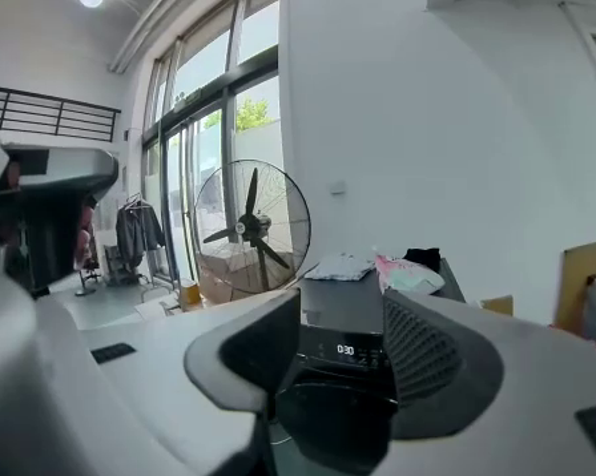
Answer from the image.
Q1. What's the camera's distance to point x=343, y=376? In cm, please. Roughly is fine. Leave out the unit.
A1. 53

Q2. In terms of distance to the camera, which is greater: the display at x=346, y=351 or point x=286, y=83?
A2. point x=286, y=83

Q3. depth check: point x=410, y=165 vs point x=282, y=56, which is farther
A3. point x=282, y=56

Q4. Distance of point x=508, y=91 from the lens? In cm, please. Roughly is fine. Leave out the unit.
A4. 61

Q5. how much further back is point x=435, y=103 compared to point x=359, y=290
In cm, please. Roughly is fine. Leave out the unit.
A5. 16

